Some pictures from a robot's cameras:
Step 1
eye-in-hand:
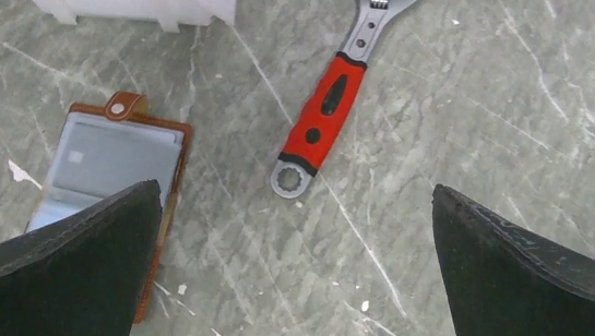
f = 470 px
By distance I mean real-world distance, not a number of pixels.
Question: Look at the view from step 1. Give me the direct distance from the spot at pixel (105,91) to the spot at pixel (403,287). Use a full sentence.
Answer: The spot at pixel (105,91) and the spot at pixel (403,287) are 29.6 cm apart.

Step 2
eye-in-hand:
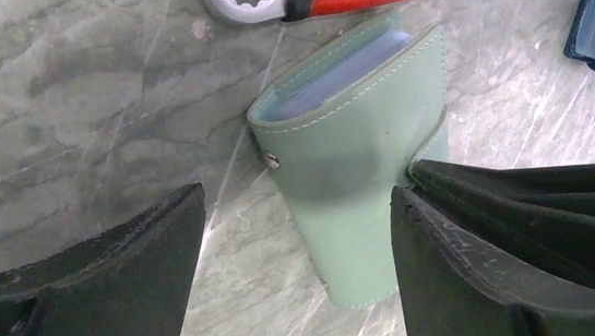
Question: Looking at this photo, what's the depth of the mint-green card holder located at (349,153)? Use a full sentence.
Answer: The mint-green card holder located at (349,153) has a depth from the camera of 15.2 cm.

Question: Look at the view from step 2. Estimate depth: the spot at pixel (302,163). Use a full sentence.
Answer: The spot at pixel (302,163) appears at a camera distance of 15.2 cm.

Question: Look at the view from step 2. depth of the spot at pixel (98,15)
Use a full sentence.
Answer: Seen from the camera, the spot at pixel (98,15) lies at a depth of 11.5 cm.

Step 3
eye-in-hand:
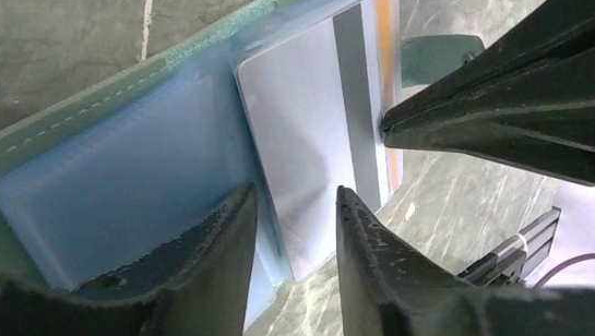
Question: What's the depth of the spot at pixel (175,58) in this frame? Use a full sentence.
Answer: From where the picture was taken, the spot at pixel (175,58) is about 12.0 cm away.

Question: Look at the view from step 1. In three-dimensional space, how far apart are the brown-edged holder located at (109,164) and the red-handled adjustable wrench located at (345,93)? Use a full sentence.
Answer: The estimated distance from the red-handled adjustable wrench located at (345,93) to the brown-edged holder located at (109,164) is 19.9 cm.

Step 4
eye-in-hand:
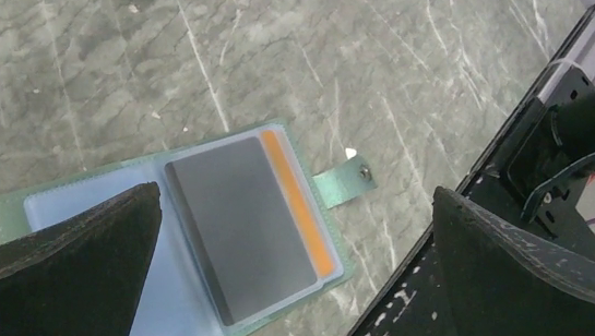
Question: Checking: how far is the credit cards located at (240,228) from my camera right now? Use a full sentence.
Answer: From the look of it, the credit cards located at (240,228) are 24.4 cm from the camera.

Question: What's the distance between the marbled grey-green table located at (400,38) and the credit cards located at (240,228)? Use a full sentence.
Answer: The distance from the marbled grey-green table located at (400,38) to the credit cards located at (240,228) is 21.7 cm.

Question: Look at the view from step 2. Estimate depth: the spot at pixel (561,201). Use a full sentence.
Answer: Seen from the camera, the spot at pixel (561,201) lies at a depth of 14.6 cm.

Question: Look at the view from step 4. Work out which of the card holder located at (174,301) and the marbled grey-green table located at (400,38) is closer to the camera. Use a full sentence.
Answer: Comparing the card holder located at (174,301) with the marbled grey-green table located at (400,38), the nearer to the camera is the card holder.

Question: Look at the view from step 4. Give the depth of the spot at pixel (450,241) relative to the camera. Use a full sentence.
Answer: Measured from the camera, the spot at pixel (450,241) is 12.8 cm away.

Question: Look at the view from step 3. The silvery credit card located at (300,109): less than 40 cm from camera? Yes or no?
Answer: Yes.

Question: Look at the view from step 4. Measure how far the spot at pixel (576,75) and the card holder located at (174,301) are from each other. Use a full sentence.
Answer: The card holder located at (174,301) lies at a distance from the spot at pixel (576,75) of about 44.2 cm.

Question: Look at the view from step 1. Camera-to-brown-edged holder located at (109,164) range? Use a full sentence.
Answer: The distance between the lens and the brown-edged holder located at (109,164) is 37.9 cm.

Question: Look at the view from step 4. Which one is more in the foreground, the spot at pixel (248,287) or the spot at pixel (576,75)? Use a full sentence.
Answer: Comparing the spot at pixel (248,287) and the spot at pixel (576,75), the smaller distance from the camera belongs to the spot at pixel (248,287).

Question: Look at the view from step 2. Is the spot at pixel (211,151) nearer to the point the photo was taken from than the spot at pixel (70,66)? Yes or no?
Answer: No.

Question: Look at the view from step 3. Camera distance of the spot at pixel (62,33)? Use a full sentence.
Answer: The spot at pixel (62,33) sits 9.9 cm from the camera.

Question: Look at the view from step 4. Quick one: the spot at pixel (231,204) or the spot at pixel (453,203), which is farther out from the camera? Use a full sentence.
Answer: Of the pair the spot at pixel (453,203) and the spot at pixel (231,204), the one farther out is the spot at pixel (231,204).

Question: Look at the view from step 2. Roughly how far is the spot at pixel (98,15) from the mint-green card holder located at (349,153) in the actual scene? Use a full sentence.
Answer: As the crow flies, the spot at pixel (98,15) to the mint-green card holder located at (349,153) is 8.2 cm.

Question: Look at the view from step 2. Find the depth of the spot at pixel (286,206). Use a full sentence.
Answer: The z-distance from the camera to the spot at pixel (286,206) is 18.5 cm.

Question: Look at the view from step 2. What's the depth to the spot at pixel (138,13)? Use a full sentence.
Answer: The spot at pixel (138,13) sits 12.0 cm from the camera.

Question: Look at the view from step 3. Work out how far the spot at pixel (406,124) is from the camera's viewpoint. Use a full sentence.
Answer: The range from the camera to the spot at pixel (406,124) is 16.2 cm.

